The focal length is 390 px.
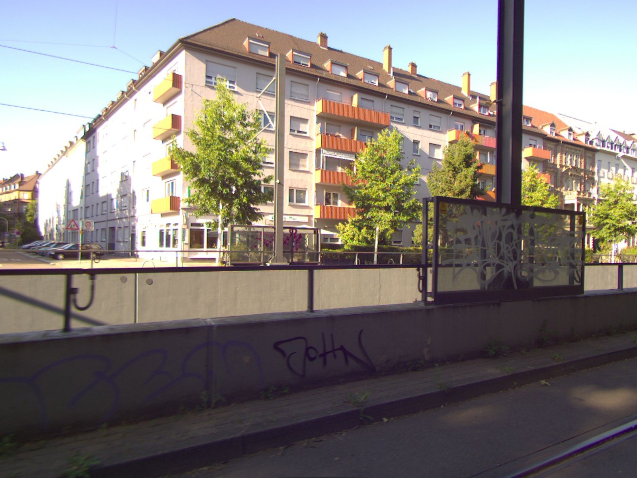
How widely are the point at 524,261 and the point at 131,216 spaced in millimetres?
38217

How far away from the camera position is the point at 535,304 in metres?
5.25

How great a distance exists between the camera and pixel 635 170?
207 feet

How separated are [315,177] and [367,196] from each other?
33.5 feet

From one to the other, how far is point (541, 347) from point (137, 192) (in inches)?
1454

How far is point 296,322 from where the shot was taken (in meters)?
12.3

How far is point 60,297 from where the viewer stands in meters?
9.25

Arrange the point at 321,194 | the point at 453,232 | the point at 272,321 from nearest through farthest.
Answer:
the point at 453,232 → the point at 272,321 → the point at 321,194

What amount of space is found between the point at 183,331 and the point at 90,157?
163 feet

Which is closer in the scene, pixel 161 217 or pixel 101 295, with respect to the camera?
pixel 101 295

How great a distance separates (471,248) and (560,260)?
183cm

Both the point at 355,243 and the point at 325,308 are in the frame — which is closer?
the point at 325,308

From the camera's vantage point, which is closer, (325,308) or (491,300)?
(491,300)

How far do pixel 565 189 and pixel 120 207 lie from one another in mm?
55749

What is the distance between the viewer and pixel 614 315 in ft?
21.1

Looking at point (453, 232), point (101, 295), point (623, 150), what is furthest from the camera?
point (623, 150)

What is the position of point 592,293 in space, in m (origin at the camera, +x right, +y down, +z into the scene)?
(14.63, 2.81, 20.84)

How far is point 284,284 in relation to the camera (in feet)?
39.6

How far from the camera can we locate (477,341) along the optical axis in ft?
15.3

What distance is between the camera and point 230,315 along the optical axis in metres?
11.3

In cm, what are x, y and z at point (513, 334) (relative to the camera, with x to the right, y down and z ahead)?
(252, 118, 505)

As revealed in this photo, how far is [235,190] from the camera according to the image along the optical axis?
19.7 metres

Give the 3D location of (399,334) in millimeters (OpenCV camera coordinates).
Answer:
(851, 969, 4106)
